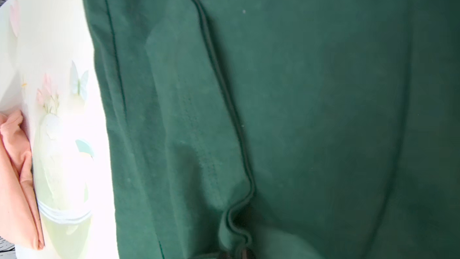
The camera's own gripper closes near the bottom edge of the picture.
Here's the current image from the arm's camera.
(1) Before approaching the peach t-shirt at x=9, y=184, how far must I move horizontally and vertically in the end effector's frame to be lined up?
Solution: 36.2cm left; 13.8cm down
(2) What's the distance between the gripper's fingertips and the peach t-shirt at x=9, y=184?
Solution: 44.2cm
